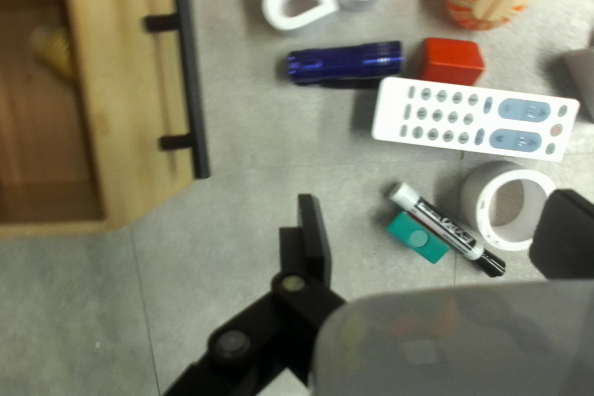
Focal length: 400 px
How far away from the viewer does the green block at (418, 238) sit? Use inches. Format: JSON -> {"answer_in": 13.4}
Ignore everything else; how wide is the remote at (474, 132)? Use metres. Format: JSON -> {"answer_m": 0.048}
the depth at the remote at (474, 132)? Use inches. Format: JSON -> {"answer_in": 12.2}
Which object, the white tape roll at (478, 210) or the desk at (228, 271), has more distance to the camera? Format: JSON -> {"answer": "desk"}
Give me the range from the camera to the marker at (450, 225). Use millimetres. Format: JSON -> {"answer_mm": 343}
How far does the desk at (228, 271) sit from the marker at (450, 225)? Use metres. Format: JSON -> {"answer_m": 0.210}
